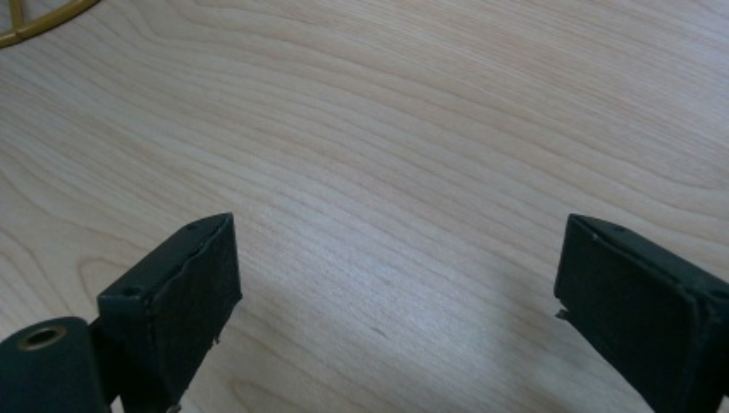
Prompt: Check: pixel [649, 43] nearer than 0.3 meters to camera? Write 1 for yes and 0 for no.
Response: 1

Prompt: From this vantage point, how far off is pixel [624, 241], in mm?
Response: 72 millimeters

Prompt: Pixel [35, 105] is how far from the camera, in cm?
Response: 15.5 centimeters

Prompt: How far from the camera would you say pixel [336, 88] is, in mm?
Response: 150 millimeters

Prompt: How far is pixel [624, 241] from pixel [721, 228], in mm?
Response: 78 millimeters

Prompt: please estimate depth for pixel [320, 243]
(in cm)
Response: 12.2 centimeters

